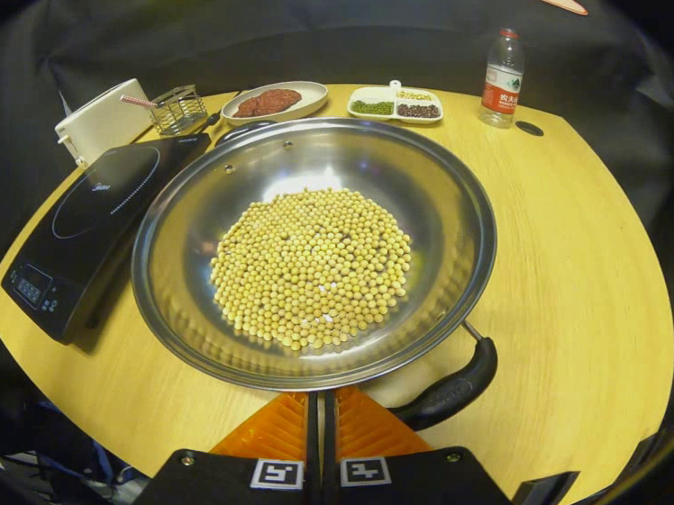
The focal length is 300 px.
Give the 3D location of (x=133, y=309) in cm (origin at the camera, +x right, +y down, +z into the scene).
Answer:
(-21.5, 6.7, 24.6)

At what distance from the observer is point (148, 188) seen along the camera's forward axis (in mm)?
295

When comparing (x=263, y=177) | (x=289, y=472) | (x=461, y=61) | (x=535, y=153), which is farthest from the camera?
(x=461, y=61)

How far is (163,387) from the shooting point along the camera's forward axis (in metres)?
0.19

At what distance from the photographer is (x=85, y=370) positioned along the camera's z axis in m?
0.20

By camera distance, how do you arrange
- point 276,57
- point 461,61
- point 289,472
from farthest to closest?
point 276,57 → point 461,61 → point 289,472

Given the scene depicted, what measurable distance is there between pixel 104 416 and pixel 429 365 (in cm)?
30.6

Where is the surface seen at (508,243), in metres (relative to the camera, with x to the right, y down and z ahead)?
(0.174, -0.012, 0.256)

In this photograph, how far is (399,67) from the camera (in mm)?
502

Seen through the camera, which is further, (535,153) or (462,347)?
(535,153)

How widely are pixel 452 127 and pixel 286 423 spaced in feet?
1.61

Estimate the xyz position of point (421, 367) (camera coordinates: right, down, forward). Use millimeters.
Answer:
(63, 94, 188)

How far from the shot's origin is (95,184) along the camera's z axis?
326 millimetres

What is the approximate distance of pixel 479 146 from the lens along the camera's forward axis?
0.37m

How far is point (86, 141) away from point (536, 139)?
2.877ft

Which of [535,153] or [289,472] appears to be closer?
[289,472]

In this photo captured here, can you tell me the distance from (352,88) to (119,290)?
2.020ft

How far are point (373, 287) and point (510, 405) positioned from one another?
0.502 ft

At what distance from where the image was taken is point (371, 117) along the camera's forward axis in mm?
416

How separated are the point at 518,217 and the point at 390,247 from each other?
0.578 ft

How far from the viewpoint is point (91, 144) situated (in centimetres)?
40.7

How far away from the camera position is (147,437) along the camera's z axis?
159 mm

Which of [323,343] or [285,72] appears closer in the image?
[323,343]
